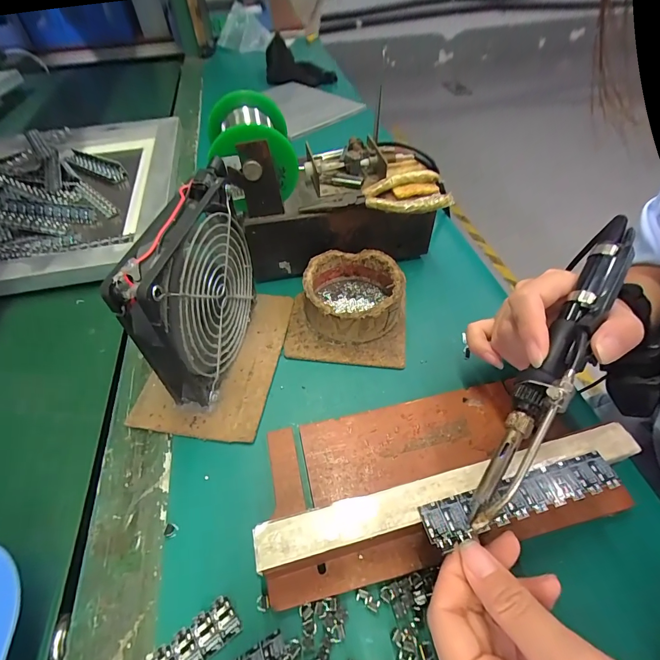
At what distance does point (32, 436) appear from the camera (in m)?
0.274

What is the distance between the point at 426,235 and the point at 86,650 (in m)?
0.388

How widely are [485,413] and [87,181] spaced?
569 millimetres

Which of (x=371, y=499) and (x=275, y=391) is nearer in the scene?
(x=371, y=499)

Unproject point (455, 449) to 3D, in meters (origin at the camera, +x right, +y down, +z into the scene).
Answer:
(0.084, 0.080, 0.245)

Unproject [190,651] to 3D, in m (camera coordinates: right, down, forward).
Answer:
(-0.071, 0.163, 0.185)

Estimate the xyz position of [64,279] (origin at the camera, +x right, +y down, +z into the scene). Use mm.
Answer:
(-264, -51, 364)

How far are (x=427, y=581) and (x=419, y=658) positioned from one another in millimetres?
32

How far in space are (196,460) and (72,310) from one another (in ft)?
0.738

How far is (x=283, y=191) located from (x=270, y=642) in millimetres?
298

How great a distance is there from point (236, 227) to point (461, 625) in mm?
265

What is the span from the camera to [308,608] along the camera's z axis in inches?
7.59

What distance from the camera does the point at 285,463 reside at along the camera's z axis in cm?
24.2

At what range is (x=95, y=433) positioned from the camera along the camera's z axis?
27.7 centimetres

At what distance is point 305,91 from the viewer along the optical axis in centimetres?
74.9

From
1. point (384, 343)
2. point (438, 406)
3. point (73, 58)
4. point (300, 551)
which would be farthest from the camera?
point (73, 58)

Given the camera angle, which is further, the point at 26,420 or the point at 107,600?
the point at 26,420

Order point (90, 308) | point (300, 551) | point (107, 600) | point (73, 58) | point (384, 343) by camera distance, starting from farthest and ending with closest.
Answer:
point (73, 58) → point (90, 308) → point (384, 343) → point (107, 600) → point (300, 551)

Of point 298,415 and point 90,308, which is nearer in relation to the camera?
point 298,415

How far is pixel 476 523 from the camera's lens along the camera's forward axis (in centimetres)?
17.8

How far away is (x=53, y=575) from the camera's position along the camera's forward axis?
22.2 centimetres

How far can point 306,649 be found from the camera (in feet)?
0.600

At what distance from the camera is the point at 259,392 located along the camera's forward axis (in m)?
0.280
